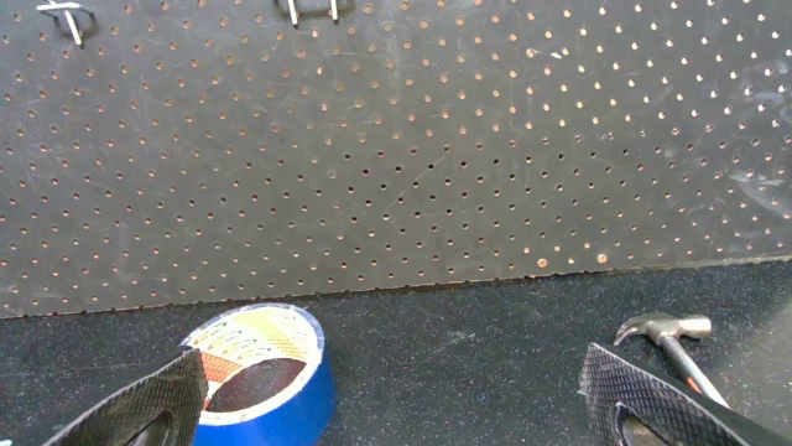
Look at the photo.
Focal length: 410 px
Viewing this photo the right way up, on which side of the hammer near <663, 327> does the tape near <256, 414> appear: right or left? left
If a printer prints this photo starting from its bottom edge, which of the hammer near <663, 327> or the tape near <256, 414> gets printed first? the tape
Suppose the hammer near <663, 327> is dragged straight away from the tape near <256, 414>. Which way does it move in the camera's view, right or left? right
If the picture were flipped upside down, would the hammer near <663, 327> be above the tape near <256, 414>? no
